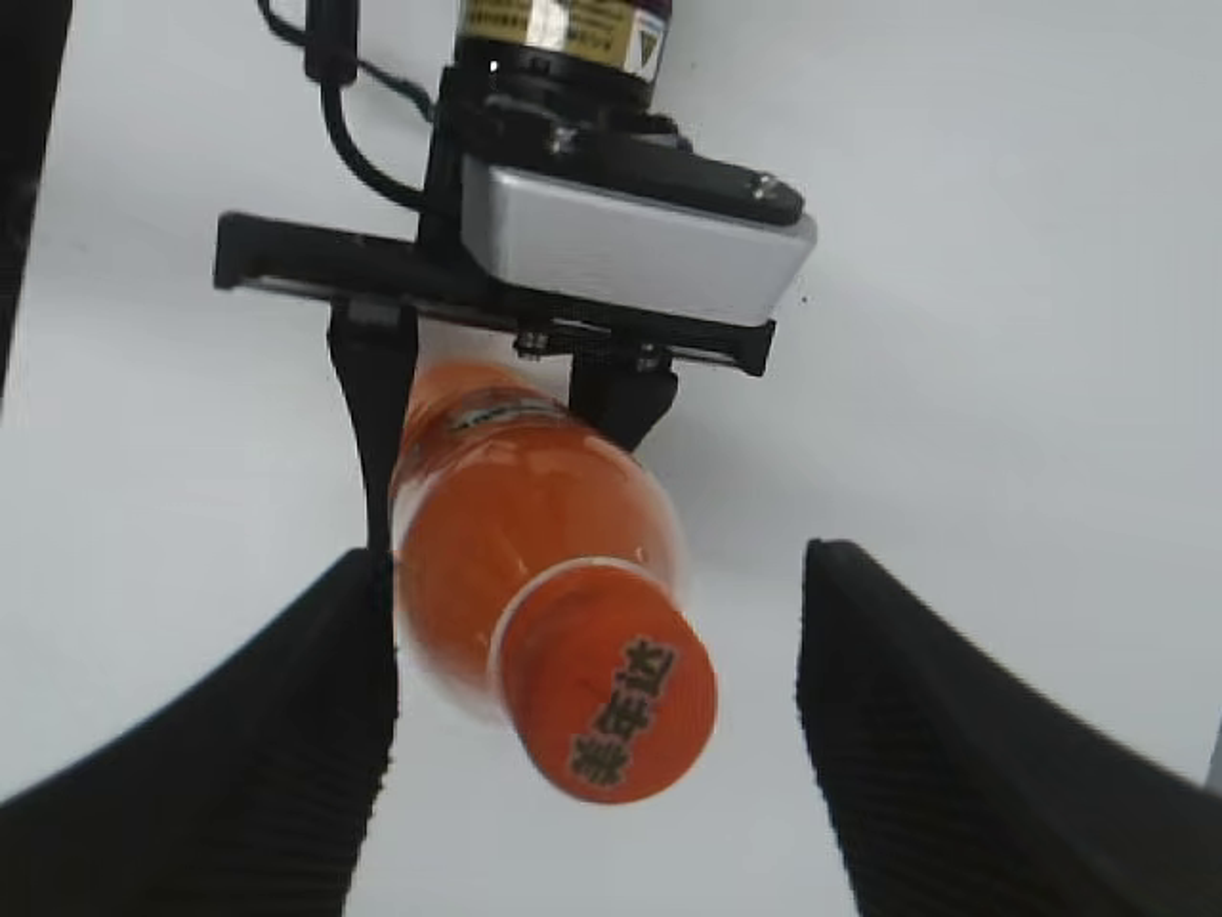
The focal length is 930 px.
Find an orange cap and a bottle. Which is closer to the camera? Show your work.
Orange cap: pixel (608, 682), depth ~ 13.3 cm
Bottle: pixel (537, 539), depth ~ 16.1 cm
Compare the depths: 13.3 < 16.1
Answer: orange cap
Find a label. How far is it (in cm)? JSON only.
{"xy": [608, 33], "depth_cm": 23.3}
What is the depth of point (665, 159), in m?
0.195
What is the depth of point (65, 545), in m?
0.330
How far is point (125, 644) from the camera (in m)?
0.340
